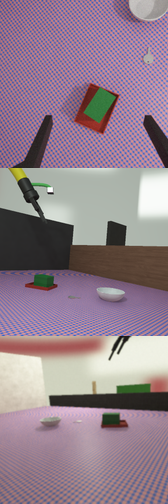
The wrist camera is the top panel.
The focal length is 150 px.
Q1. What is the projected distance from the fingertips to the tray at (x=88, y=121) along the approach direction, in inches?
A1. Close to 9.2 in.

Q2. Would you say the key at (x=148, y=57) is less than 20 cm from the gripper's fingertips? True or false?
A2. False

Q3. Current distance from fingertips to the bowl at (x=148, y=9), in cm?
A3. Distance is 43.5 cm.

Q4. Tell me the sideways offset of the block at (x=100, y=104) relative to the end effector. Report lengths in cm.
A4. Should be 2.3 cm right.

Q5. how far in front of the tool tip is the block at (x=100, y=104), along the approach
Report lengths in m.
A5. Still 0.212 m.

